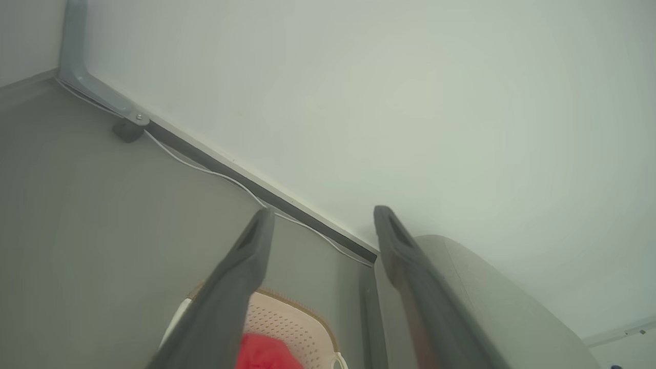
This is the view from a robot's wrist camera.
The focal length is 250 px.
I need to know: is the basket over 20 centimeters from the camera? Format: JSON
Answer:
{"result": true}
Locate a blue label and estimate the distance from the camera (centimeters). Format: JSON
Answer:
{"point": null, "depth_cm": null}
